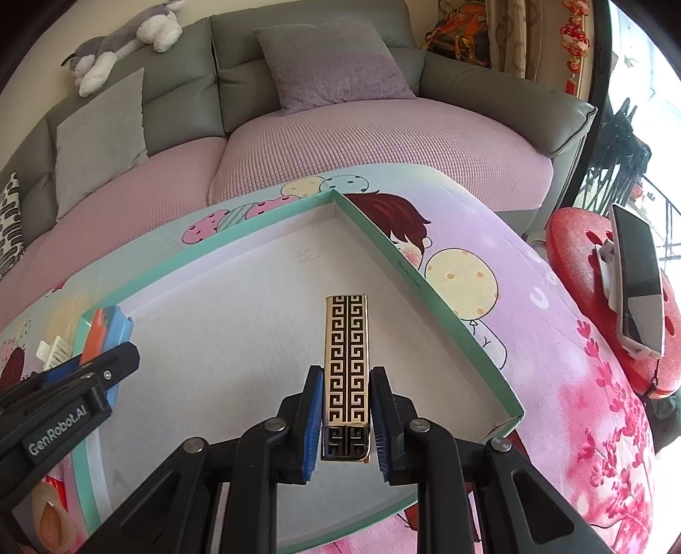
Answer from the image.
Work out how far the cloth seen at column 558, row 345 is from the camera's viewpoint.
5.7 in
does the camera sit more than 10 in from the point at column 153, row 172
(yes/no)
yes
Give the 3D distance separating the cloth seen at column 558, row 345 and the point at column 332, row 220.
8.7 in
From the camera, how far is the point at column 332, row 220?
9.9 in
In this picture, how far from the camera is the patterned bar seen at column 345, row 367?
4.3 in
From where the camera is, is the point at column 345, row 286 the more distant one compared to the point at column 499, row 395? (yes/no)
yes
Depth comparison between the point at column 381, row 197 and the point at column 308, row 242: which is farther?
the point at column 381, row 197
Give me the depth of the point at column 412, row 354.
6.3 in
